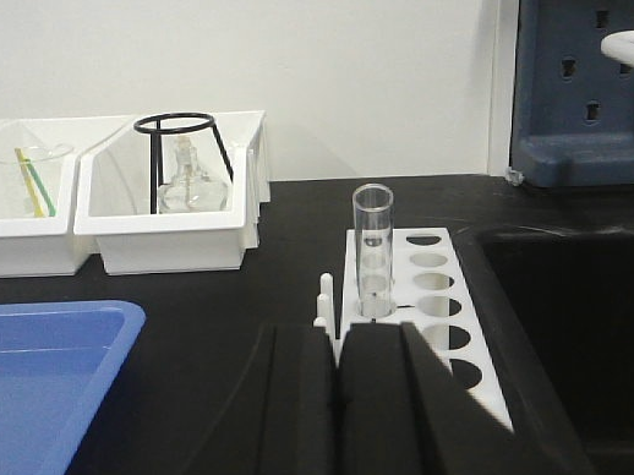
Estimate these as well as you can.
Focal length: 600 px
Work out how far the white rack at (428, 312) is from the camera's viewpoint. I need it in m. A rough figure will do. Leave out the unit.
0.33
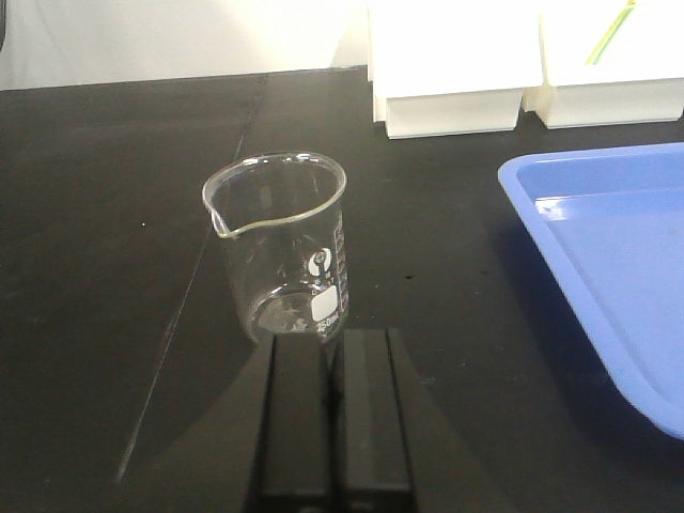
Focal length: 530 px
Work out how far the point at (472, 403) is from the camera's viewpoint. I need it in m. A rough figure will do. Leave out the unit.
0.28
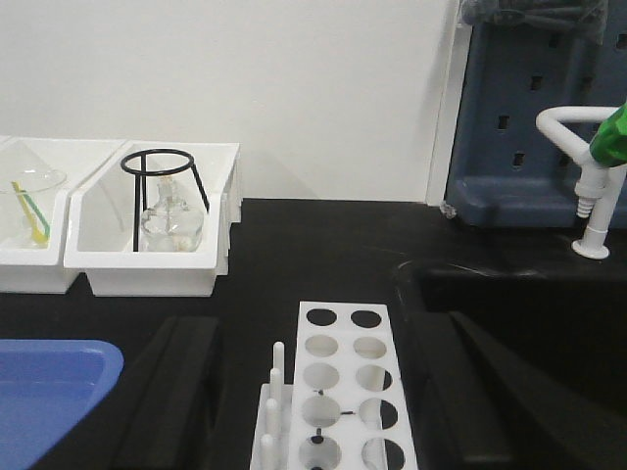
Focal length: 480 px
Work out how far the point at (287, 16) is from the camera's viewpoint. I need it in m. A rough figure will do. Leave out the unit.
0.67
